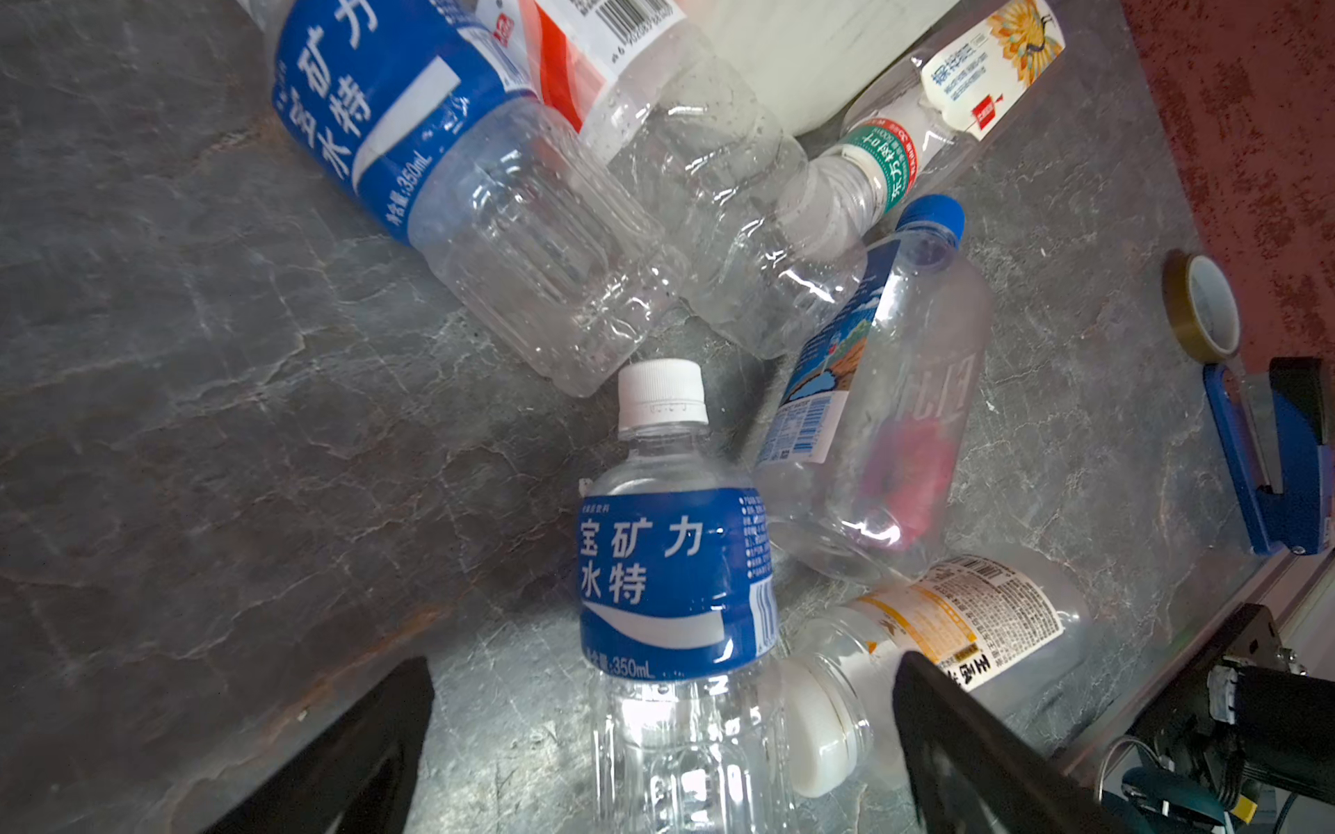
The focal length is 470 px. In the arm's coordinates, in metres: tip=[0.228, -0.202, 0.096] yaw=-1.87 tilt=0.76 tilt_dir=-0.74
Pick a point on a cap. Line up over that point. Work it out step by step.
Cap: pixel (662, 393)
Going straight down, the gripper lands at: (601, 638)
Error right in the picture ≈ 0.019 m
Error up in the picture ≈ 0.068 m
Picture right, in the arm's axes = (cos(yaw), sin(yaw)) = (cos(-1.87), sin(-1.87)) = (-0.295, -0.956)
Picture up, in the arm's axes = (-sin(yaw), cos(yaw)) = (0.956, -0.295)
Move = error right * picture right + error up * picture up = 0.019 * (-0.295, -0.956) + 0.068 * (0.956, -0.295) = (0.059, -0.038) m
Target = tip + move = (0.228, -0.202) + (0.059, -0.038) = (0.287, -0.240) m
Distance to move = sqrt(0.059^2 + (-0.038)^2) = 0.070 m
Lined up before the move (within 0.02 m)? 0.070 >= 0.02, so no
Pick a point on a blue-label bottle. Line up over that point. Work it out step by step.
Blue-label bottle: pixel (675, 577)
Going straight down, the gripper lands at: (601, 638)
Error right in the picture ≈ 0.016 m
Error up in the picture ≈ 0.015 m
Picture right, in the arm's axes = (cos(yaw), sin(yaw)) = (cos(-1.87), sin(-1.87)) = (-0.295, -0.956)
Picture up, in the arm's axes = (-sin(yaw), cos(yaw)) = (0.956, -0.295)
Move = error right * picture right + error up * picture up = 0.016 * (-0.295, -0.956) + 0.015 * (0.956, -0.295) = (0.010, -0.020) m
Target = tip + move = (0.228, -0.202) + (0.010, -0.020) = (0.238, -0.222) m
Distance to move = sqrt(0.010^2 + (-0.020)^2) = 0.022 m
Lined up before the move (within 0.02 m)? 0.022 >= 0.02, so no
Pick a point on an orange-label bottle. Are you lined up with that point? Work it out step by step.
Orange-label bottle: pixel (939, 634)
Going straight down, the gripper lands at: (601, 638)
Error right in the picture ≈ 0.130 m
Error up in the picture ≈ -0.010 m
Picture right, in the arm's axes = (cos(yaw), sin(yaw)) = (cos(-1.87), sin(-1.87)) = (-0.295, -0.956)
Picture up, in the arm's axes = (-sin(yaw), cos(yaw)) = (0.956, -0.295)
Move = error right * picture right + error up * picture up = 0.130 * (-0.295, -0.956) + (-0.010) * (0.956, -0.295) = (-0.048, -0.121) m
Target = tip + move = (0.228, -0.202) + (-0.048, -0.121) = (0.180, -0.323) m
Distance to move = sqrt((-0.048)^2 + (-0.121)^2) = 0.130 m
Lined up (within 0.02 m)? 0.130 >= 0.02, so no
